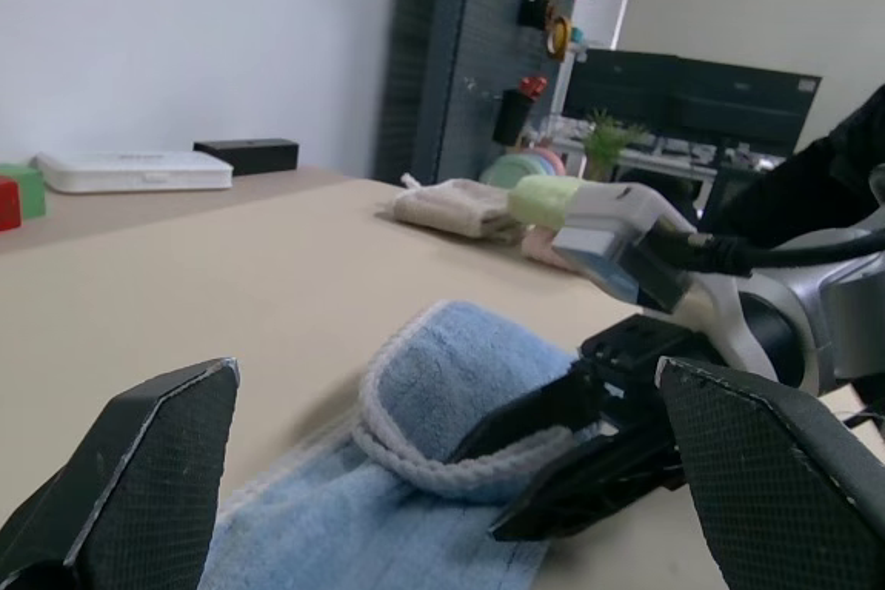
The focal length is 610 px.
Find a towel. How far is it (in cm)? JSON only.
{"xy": [350, 578], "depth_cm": 19.3}
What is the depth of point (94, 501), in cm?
6.1
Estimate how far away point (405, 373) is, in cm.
28.4
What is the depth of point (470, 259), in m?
0.611
